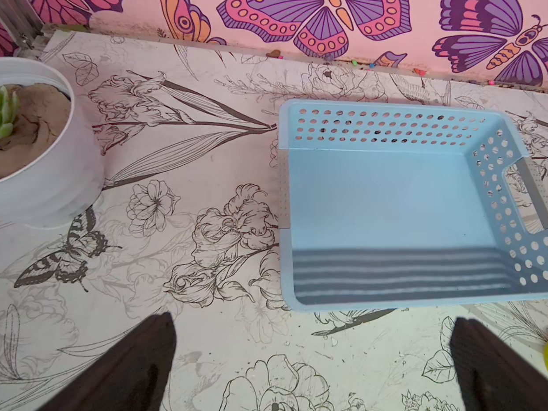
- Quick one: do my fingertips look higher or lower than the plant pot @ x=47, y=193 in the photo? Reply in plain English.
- The fingertips are lower in the photo.
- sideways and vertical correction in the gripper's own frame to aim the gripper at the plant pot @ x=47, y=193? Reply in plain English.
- You'd move 23.0 centimetres left and 4.8 centimetres down.
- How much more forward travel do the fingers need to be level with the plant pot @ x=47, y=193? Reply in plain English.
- It's 15.7 centimetres.
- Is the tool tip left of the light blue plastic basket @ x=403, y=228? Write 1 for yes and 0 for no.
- 1
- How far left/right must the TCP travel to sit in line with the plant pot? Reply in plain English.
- For the plant pot: 23.0 centimetres left.
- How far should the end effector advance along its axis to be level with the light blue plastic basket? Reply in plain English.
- The light blue plastic basket is 23.4 centimetres ahead.
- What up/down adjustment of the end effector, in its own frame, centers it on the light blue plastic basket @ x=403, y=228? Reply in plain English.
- The gripper should go 14.4 centimetres down.
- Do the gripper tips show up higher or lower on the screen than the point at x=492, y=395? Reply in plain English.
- The gripper tips are higher in the camera image.
